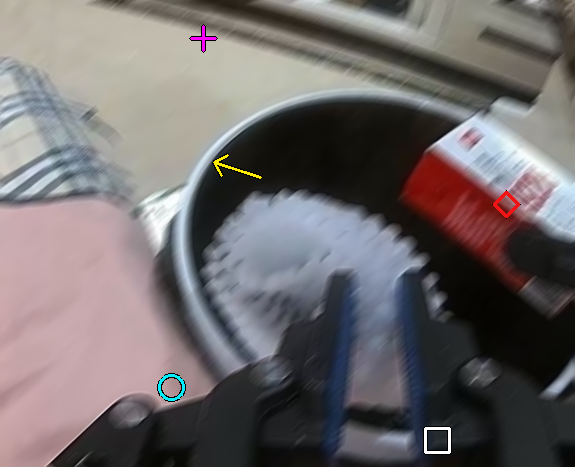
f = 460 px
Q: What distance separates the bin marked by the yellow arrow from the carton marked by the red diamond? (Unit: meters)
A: 0.135
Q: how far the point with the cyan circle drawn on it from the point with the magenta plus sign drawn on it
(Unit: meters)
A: 1.177
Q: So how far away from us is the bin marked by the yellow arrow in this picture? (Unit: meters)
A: 0.221
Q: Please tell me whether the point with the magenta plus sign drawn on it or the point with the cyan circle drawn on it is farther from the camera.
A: point with the magenta plus sign drawn on it
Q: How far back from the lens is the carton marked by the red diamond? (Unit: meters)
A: 0.164
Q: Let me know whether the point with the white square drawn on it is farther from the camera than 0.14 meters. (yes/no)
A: no
